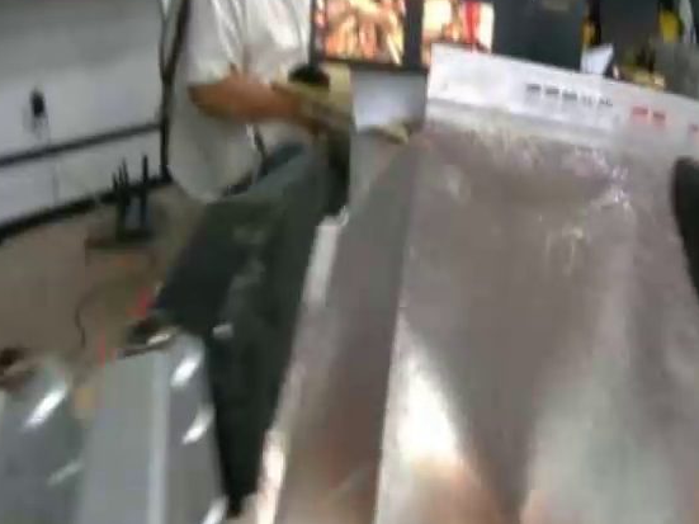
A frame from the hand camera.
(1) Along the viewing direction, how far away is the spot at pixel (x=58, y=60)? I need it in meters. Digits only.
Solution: 2.76
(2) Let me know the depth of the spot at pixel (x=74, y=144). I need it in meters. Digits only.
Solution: 2.90
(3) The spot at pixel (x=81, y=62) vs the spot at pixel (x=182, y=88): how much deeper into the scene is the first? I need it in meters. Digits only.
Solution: 0.98
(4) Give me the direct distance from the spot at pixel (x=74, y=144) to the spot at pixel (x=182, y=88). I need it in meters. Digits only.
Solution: 1.26
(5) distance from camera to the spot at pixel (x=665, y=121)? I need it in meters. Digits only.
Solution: 0.30
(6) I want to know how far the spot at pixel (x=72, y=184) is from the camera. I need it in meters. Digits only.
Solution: 2.93
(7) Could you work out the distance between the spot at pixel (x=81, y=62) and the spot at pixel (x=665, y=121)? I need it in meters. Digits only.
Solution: 2.92
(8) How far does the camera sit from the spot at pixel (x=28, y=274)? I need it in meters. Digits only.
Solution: 2.60
